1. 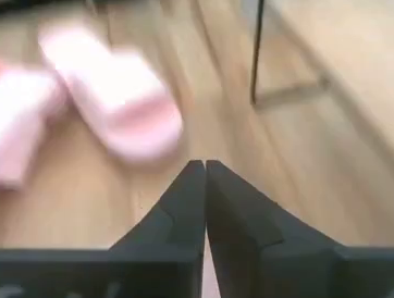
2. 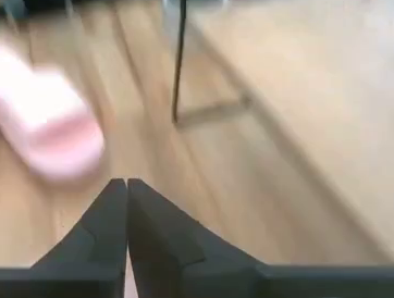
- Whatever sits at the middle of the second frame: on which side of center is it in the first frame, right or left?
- Right.
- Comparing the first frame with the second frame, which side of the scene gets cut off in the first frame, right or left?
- Right.
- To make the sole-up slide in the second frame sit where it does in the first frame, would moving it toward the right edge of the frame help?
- Yes.
